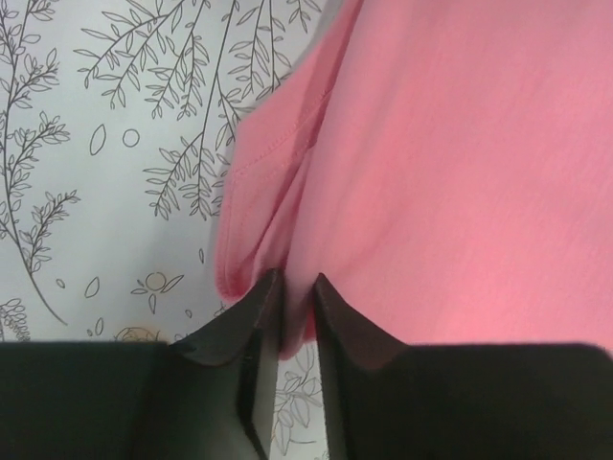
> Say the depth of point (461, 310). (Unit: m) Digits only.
0.155
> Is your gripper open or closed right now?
Your gripper looks closed, with its fingertips pinched together on some fabric.
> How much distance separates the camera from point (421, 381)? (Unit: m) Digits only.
0.031
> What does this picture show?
A dark gripper is pinching the edge of a piece of pink fabric above a white surface printed with black leafy branches.
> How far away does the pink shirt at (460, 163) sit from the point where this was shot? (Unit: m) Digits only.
0.146
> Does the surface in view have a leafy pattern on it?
Yes, it does.
